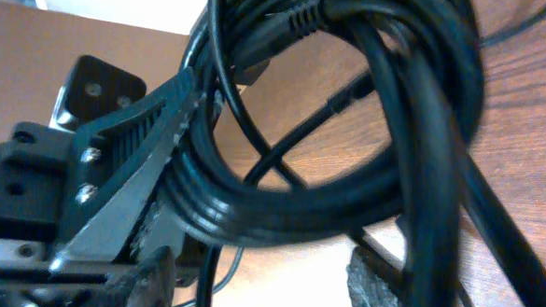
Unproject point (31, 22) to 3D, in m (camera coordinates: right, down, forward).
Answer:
(-0.594, -0.321, 0.719)

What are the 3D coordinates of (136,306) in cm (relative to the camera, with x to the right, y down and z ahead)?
(-3.0, 3.4, 6.5)

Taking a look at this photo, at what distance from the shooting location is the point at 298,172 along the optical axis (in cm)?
40.6

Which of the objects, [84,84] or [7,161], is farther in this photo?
[84,84]

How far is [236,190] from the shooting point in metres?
0.098

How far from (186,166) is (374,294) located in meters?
0.073

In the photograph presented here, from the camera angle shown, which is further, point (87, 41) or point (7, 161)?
point (87, 41)

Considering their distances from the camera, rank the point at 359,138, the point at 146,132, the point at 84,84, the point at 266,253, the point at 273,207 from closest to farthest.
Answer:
the point at 273,207 → the point at 146,132 → the point at 84,84 → the point at 359,138 → the point at 266,253

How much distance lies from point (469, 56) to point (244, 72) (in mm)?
73

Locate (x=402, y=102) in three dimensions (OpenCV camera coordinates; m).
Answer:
(0.033, -0.013, 0.078)

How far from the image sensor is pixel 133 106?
4.98 inches

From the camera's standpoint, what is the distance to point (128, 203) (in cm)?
11.0

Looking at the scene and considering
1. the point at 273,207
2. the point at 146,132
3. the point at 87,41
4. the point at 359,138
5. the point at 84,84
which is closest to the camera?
the point at 273,207

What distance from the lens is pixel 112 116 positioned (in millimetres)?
132

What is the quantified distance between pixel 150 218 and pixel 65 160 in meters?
0.052

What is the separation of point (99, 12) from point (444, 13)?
92.1cm

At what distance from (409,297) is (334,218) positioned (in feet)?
0.093

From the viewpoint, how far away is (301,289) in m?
0.396

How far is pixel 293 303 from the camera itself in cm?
41.0

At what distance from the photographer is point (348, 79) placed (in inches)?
12.95

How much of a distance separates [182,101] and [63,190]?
71 millimetres

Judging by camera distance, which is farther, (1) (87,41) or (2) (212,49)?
(1) (87,41)

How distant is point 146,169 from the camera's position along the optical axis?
10.7 centimetres
